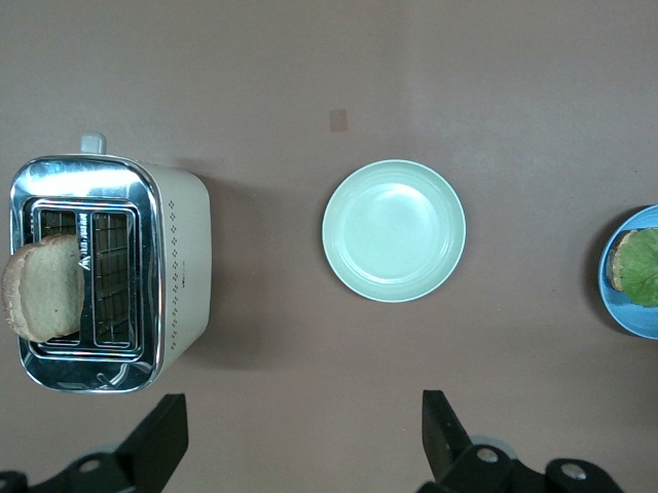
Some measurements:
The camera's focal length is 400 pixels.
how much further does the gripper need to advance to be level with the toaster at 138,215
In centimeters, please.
That'd be 23.8 centimeters.
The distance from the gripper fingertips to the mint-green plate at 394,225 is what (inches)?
I'd put it at 16.8 inches.
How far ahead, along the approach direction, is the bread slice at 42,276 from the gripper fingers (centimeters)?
Estimated 22.0 centimeters.
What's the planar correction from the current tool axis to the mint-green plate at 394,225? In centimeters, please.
Go 9.8 centimeters to the right and 6.3 centimeters up.
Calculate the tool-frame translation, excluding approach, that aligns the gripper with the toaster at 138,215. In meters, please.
The in-plane displacement from the gripper axis to the toaster at 138,215 amounts to 0.183 meters to the left and 0.077 meters up.
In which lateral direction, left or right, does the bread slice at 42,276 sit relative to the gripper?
Left for the bread slice at 42,276.
